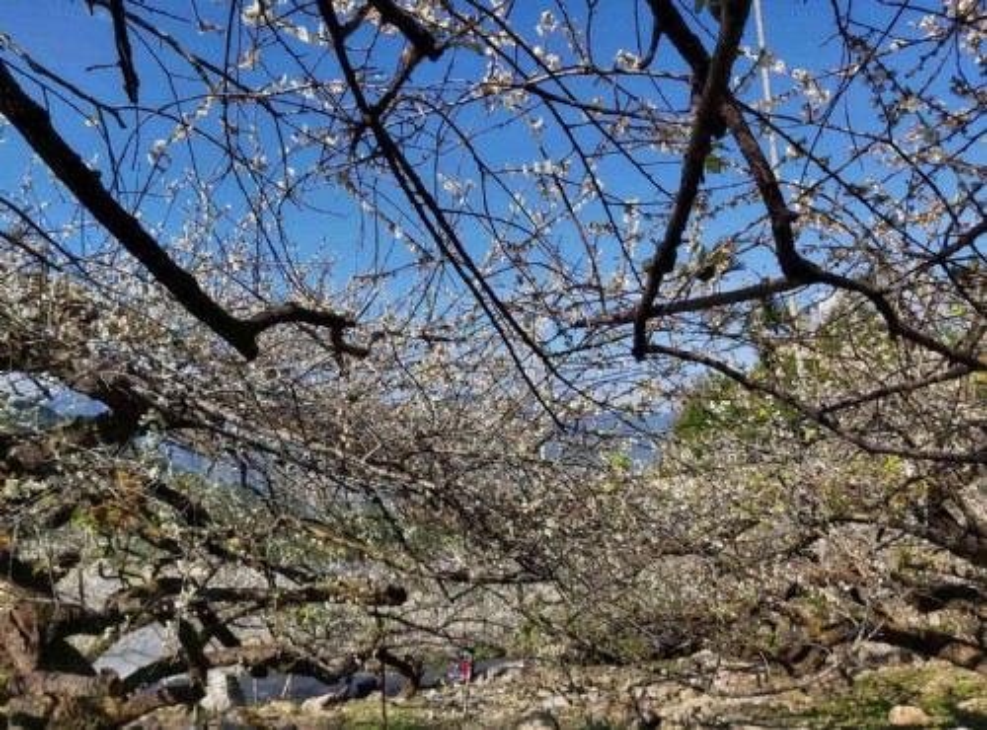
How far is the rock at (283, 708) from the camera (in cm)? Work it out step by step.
Edge pixels: (267, 708), (297, 709)
True span ~ 35.9 cm
Span in pixels = sqrt((297 - 267)**2 + (709 - 708)**2) = 30 px
Focal length ~ 1030 px
Distance from the camera = focal length * true span / span in pixels = 1030 * 35.9 / 30 = 1232.6 cm
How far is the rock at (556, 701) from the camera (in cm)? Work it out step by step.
Edge pixels: (542, 702), (570, 702)
True span ~ 28.0 cm
Span in pixels = 570 - 542 = 28 px
Distance from the camera = focal length * true span / span in pixels = 1030 * 28.0 / 28 = 1030.0 cm
